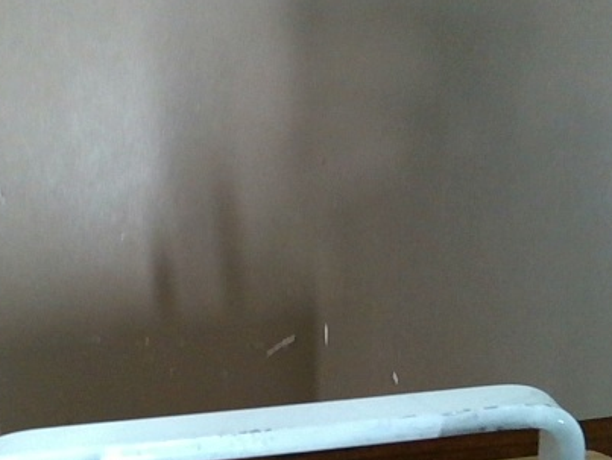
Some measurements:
Give the 3D distance separating the spot at 268,105 and the spot at 37,119. [centimetres]
10.1

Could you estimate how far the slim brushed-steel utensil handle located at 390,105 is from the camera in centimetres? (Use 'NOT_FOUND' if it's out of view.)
NOT_FOUND

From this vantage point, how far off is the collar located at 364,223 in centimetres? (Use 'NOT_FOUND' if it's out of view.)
NOT_FOUND

Which sits further from the lens, the spot at 559,140 or the white handle located at 261,431? (Use 'NOT_FOUND' if it's out of view.)
spot at 559,140

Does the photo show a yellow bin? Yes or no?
no

